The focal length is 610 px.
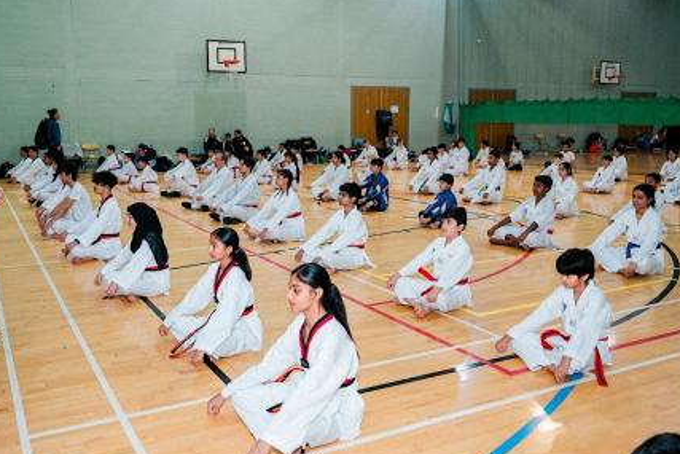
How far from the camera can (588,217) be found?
12.9 meters

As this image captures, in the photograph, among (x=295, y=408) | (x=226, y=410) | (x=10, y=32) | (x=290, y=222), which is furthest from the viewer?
(x=10, y=32)

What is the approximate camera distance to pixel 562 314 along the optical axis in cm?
494

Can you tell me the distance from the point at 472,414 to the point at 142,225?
149 inches

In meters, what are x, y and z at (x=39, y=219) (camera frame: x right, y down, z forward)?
(-5.10, -0.14, 10.11)

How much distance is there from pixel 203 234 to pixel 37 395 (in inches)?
246

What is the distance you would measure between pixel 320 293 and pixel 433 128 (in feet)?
78.5

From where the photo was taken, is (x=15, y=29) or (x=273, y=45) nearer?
(x=15, y=29)

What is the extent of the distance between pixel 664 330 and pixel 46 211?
30.1 feet

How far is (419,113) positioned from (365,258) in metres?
18.6

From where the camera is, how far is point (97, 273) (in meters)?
7.40

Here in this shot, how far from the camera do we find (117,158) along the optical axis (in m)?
16.8

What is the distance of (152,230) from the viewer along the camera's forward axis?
6.25 m

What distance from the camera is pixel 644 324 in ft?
20.5

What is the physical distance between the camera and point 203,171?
18.5 meters

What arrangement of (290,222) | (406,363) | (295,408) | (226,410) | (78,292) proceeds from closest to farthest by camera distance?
1. (295,408)
2. (226,410)
3. (406,363)
4. (78,292)
5. (290,222)

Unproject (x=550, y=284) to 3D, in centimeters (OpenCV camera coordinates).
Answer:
(261, 72, 779)

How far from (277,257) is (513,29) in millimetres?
23053

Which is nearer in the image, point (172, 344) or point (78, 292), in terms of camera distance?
point (172, 344)

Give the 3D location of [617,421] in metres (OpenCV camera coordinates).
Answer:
(1.85, 1.30, 4.21)

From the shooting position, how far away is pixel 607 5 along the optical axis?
30764 millimetres

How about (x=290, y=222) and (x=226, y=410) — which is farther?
(x=290, y=222)

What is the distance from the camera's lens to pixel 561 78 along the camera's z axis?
29931 millimetres
